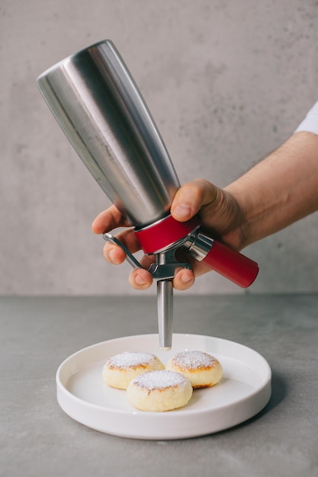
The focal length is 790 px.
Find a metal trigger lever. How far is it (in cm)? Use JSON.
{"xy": [154, 267], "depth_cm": 80.2}
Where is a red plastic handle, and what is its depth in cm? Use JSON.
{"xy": [231, 264], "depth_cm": 82.8}
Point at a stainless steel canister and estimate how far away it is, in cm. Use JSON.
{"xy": [112, 130], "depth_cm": 71.8}
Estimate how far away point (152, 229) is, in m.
0.775
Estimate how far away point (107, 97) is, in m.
0.710
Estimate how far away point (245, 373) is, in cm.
83.1
